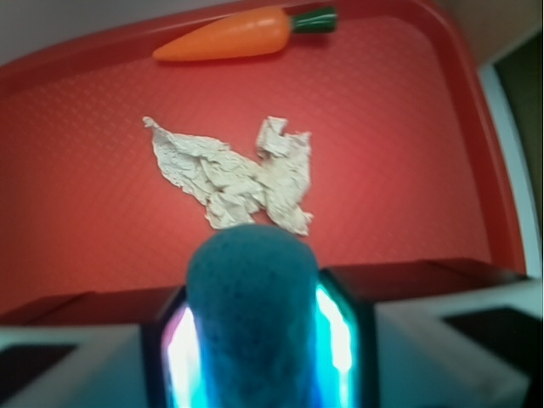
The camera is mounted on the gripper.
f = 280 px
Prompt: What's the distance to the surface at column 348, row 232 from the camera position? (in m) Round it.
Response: 0.19 m.

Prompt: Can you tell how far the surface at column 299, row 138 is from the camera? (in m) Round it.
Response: 0.17 m.

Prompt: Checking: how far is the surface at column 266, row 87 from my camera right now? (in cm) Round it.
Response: 20 cm.

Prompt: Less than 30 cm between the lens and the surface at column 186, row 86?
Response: Yep.

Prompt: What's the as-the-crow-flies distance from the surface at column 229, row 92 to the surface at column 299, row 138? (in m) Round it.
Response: 0.06 m.

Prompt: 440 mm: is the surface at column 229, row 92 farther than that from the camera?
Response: Nope.

